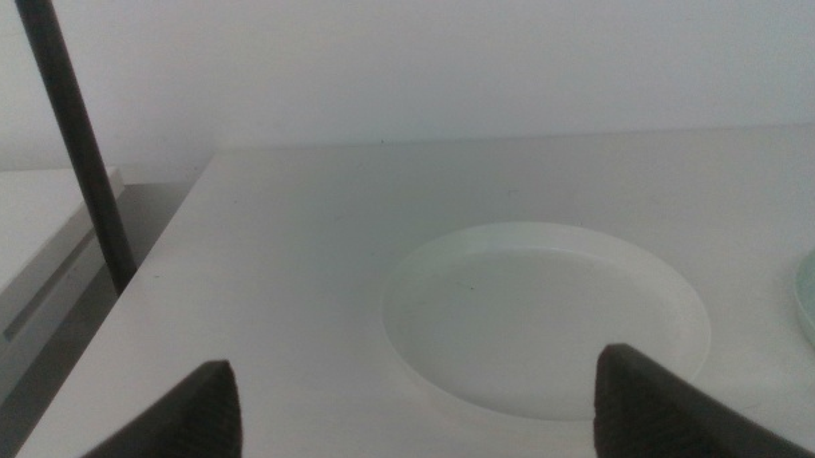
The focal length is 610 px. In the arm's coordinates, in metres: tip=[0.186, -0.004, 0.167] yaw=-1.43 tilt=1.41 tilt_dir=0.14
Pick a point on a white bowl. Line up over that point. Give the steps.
White bowl: pixel (549, 315)
Going straight down, the gripper lands: below the picture
Offset right in the picture ≈ 0.091 m
Offset up in the picture ≈ 0.218 m
Picture right, in the arm's axes = (cos(yaw), sin(yaw)) = (cos(-1.43), sin(-1.43)) = (0.140, -0.990)
Picture up, in the arm's axes = (-sin(yaw), cos(yaw)) = (0.990, 0.140)
Move = offset right * picture right + offset up * picture up = 0.091 * (0.140, -0.990) + 0.218 * (0.990, 0.140) = (0.229, -0.060) m
Goal = tip + move = (0.186, -0.004) + (0.229, -0.060) = (0.415, -0.064) m
Length of the move = sqrt(0.229^2 + (-0.060)^2) = 0.237 m
Lined up to begin with (within 0.02 m)? 0.237 >= 0.02, so no
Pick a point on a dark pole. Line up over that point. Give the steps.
Dark pole: pixel (72, 147)
Going straight down, the gripper lands: below the picture
Offset right in the picture ≈ -0.212 m
Offset up in the picture ≈ 0.281 m
Picture right, in the arm's axes = (cos(yaw), sin(yaw)) = (cos(-1.43), sin(-1.43)) = (0.140, -0.990)
Picture up, in the arm's axes = (-sin(yaw), cos(yaw)) = (0.990, 0.140)
Move = offset right * picture right + offset up * picture up = -0.212 * (0.140, -0.990) + 0.281 * (0.990, 0.140) = (0.249, 0.249) m
Goal = tip + move = (0.186, -0.004) + (0.249, 0.249) = (0.435, 0.245) m
Length of the move = sqrt(0.249^2 + 0.249^2) = 0.352 m
Lined up to begin with (within 0.02 m)? 0.352 >= 0.02, so no
